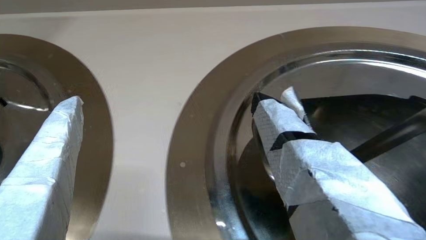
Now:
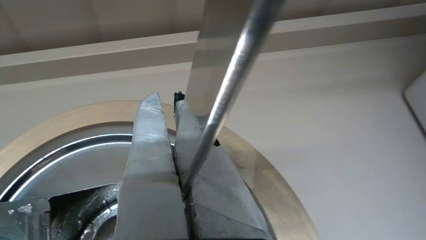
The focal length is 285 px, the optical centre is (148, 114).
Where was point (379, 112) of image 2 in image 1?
out of view
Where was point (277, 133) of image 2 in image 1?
out of view
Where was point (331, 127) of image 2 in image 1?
out of view
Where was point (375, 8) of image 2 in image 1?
out of view
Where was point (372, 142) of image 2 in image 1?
out of view
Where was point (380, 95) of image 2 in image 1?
out of view
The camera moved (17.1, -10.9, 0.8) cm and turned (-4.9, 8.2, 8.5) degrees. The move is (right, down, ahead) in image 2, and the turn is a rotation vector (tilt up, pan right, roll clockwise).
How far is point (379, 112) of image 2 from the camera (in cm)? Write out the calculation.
Match in image 1: out of view, so can't triangulate
Depth by eye ≈ 24.3 cm
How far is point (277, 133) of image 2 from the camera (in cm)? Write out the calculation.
Match in image 1: out of view, so can't triangulate
Depth by eye ≈ 24.3 cm
